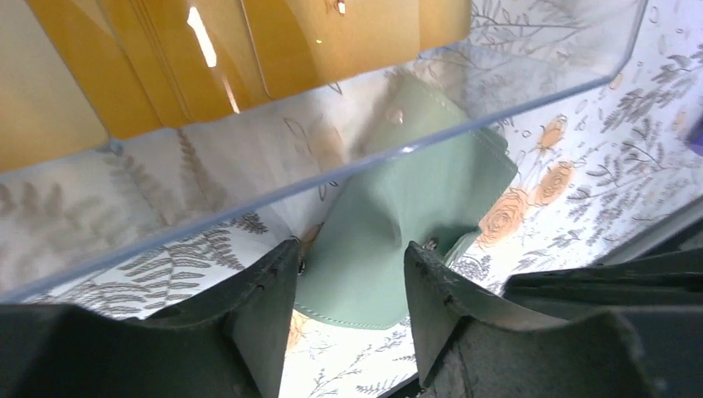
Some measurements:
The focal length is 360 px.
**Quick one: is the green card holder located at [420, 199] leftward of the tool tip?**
no

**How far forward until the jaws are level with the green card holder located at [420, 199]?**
2.2 cm more.

